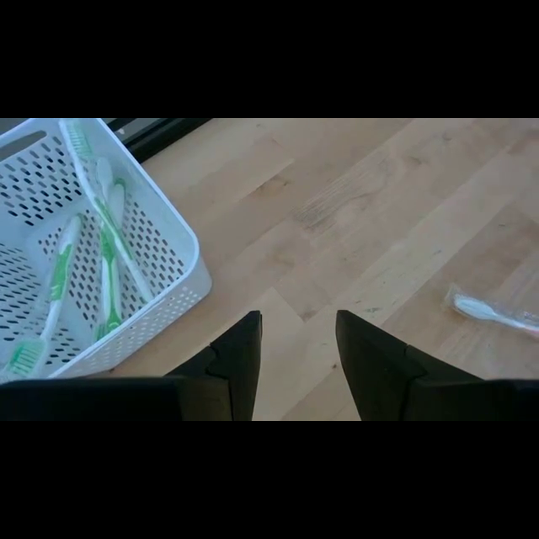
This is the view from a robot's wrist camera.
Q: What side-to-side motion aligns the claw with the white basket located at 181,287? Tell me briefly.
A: Maybe 7cm to the left.
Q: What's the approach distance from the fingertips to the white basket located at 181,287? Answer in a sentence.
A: I'd say 7cm.
